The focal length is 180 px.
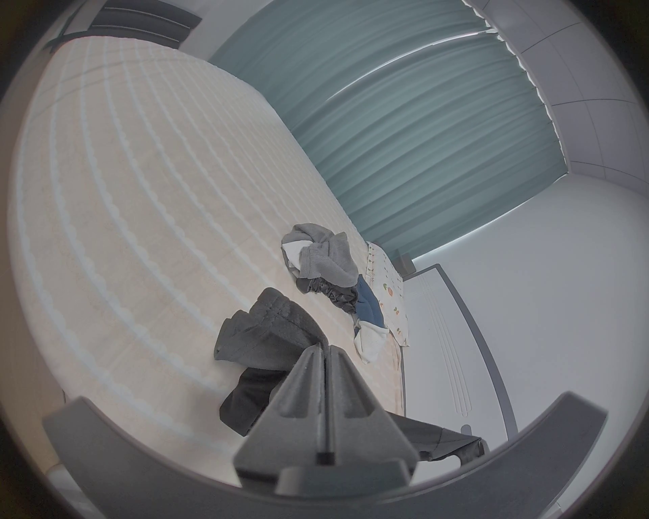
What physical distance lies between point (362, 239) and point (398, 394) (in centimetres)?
105.3

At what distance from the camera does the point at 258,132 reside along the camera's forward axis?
2.231ft

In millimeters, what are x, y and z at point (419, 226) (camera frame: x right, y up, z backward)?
(915, 317, -1537)

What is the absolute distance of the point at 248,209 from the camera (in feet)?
1.395

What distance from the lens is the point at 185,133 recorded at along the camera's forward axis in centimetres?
31.3

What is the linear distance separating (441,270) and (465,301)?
38.7cm

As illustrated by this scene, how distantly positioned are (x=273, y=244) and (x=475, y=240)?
1.671 m

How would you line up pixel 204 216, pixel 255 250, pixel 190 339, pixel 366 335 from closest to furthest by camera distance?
pixel 190 339
pixel 204 216
pixel 255 250
pixel 366 335

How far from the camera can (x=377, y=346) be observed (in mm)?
533

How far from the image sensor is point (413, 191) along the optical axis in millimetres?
1413

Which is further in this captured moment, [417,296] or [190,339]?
[417,296]

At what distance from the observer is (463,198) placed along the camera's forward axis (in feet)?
4.265

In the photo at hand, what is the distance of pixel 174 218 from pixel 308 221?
0.490 m

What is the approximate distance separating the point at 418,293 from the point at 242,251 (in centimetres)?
121.9

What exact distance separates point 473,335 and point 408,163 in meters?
1.375

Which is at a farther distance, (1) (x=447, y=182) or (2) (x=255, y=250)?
(1) (x=447, y=182)

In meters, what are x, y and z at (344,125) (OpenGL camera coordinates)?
(0.179, 1.168, -1.302)

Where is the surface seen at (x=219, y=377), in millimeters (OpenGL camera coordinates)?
(-155, -176, -204)

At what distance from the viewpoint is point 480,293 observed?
0.830 metres

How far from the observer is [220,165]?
0.393 meters

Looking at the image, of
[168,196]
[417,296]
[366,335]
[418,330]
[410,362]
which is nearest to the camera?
[168,196]

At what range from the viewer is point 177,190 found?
0.266 meters

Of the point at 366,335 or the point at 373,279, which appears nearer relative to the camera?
the point at 366,335
